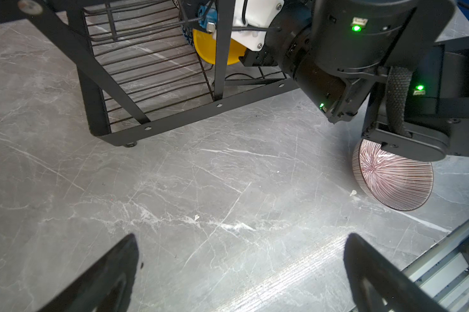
Input: Would the hand remain short of the dish rack at x=152, y=89 following a 0.5 metres forward move along its axis?
(a) Yes
(b) No
Output: b
Input: What's the lateral misalignment of the dish rack at x=152, y=89 relative to the jaws?
(a) right by 0.147 metres
(b) left by 0.147 metres
Output: b
